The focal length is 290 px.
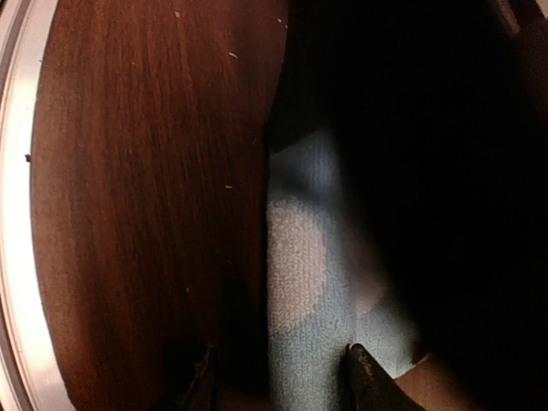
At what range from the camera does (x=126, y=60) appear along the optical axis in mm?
93

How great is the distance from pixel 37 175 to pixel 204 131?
0.065m

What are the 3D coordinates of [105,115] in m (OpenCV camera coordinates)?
(-0.061, -0.031, 0.087)

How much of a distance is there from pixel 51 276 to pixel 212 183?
0.067m

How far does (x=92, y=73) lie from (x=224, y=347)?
11.4 cm

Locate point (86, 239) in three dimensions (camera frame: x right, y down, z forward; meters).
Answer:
(-0.061, 0.011, 0.078)

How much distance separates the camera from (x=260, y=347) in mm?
108

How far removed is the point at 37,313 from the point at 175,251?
5.3 cm

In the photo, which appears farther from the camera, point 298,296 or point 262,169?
point 262,169

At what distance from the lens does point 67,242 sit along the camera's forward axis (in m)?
0.074

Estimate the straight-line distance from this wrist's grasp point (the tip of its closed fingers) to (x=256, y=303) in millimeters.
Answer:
26

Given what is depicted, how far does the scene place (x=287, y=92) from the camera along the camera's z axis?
114 mm

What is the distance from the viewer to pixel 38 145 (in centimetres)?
7.1

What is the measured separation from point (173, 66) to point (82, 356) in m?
0.113

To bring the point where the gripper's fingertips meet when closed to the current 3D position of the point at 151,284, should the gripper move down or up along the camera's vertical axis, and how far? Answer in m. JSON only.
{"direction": "up", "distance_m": 0.028}

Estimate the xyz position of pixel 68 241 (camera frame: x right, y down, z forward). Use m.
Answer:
(-0.065, 0.012, 0.074)

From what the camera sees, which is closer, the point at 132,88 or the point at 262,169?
the point at 132,88

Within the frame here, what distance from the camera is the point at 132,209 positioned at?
0.291ft

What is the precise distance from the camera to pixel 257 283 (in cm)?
11.2

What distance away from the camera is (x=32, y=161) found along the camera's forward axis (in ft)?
0.228

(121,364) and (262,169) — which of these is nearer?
(121,364)

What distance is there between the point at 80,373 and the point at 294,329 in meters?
0.073

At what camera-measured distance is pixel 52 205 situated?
72 mm

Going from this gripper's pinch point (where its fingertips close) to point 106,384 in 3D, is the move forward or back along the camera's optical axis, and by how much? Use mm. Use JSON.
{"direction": "back", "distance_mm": 21}

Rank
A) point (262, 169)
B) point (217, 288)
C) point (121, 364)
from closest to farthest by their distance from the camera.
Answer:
point (121, 364)
point (217, 288)
point (262, 169)

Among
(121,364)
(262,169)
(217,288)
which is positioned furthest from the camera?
(262,169)

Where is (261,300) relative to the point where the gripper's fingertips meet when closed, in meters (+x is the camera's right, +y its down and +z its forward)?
(-0.008, -0.016, 0.020)
